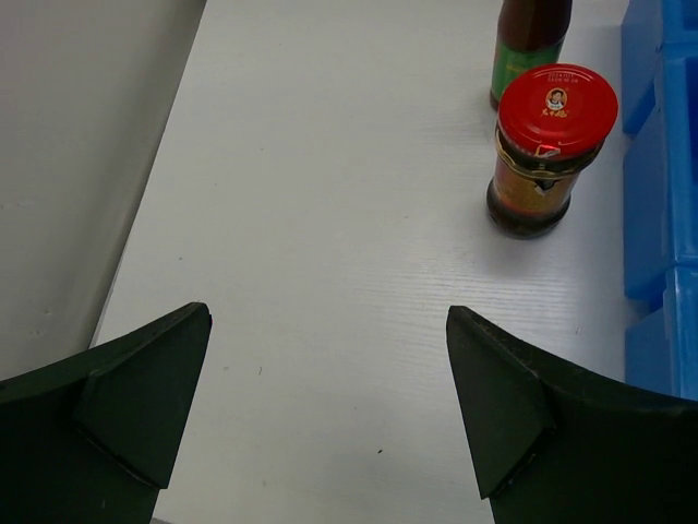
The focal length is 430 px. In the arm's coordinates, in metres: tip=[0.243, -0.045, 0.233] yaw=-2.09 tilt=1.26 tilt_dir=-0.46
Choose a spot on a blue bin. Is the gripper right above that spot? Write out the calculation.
Blue bin: pixel (674, 373)
Going straight down, the gripper lands at: (388, 383)
Offset right in the image ≈ 0.159 m
Offset up in the image ≈ -0.010 m (as if seen from straight overhead; perspective puts the point's pixel above the landing spot)
Image right, in the arm's axes = (cos(yaw), sin(yaw)) = (cos(-2.09), sin(-2.09)) = (-0.496, -0.868)
Image up, in the arm's axes = (-sin(yaw), cos(yaw)) = (0.868, -0.496)
Move = offset right × image right + offset up × image up = 0.159 × (-0.496, -0.868) + (-0.010) × (0.868, -0.496) = (-0.088, -0.133) m
New position = tip + move = (0.243, -0.045) + (-0.088, -0.133) = (0.155, -0.178) m
Length of the move = √((-0.088)² + (-0.133)²) = 0.159 m
Lined up (within 0.02 m)? 0.159 ≥ 0.02, so no
